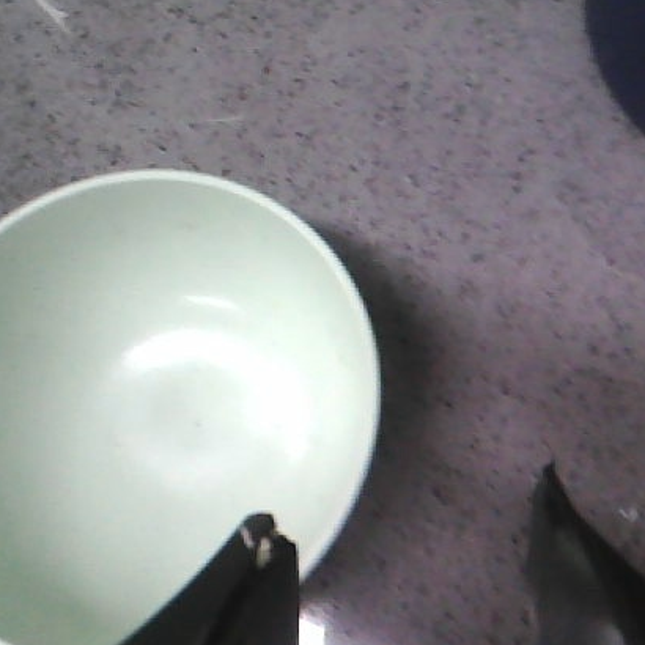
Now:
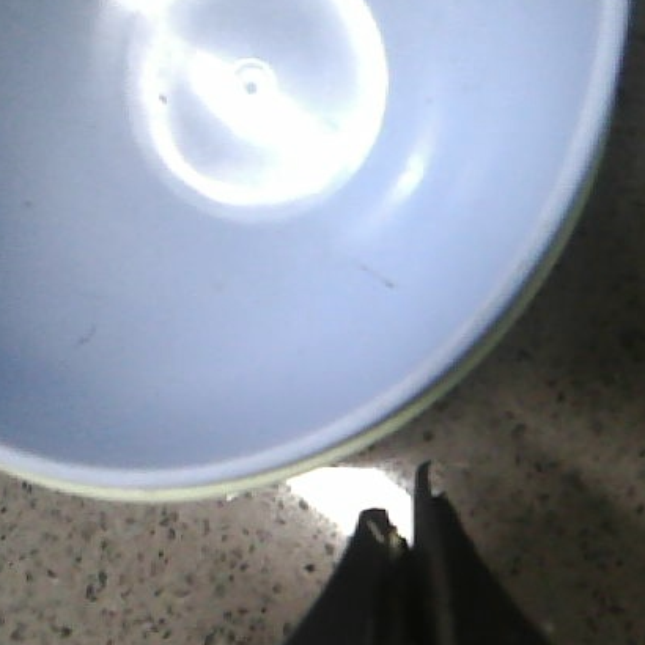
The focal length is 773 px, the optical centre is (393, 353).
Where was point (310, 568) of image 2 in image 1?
out of view
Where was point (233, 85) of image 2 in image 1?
[150, 378]
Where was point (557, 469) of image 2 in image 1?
[411, 585]
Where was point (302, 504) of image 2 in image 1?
out of view
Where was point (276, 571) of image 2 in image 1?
out of view
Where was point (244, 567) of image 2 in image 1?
out of view
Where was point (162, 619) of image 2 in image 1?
out of view
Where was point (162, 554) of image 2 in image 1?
out of view
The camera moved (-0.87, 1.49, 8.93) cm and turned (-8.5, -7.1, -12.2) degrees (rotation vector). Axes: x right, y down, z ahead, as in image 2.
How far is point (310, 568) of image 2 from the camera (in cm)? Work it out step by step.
Match in image 1: out of view, so can't triangulate
Depth by eye ≈ 16.2 cm
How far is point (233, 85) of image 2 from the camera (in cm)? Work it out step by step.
Match in image 1: (150, 378)
Lens distortion: small
Corrected for the turn = (150, 378) rotated by (8.5, 7.1, 12.2) degrees = (262, 224)
Parallax in y = 224 − 85 = 139 px
Pixels from centre = 224 − 353 = -129 px
Depth = (focal length × move down − pixels from centre × move ahead) ÷ parallax = (773 × 1.49 − (-129) × 8.93) ÷ 139 = (1151.77 − (-1151.97)) ÷ 139 = 2303.74 ÷ 139 = 16.6 cm
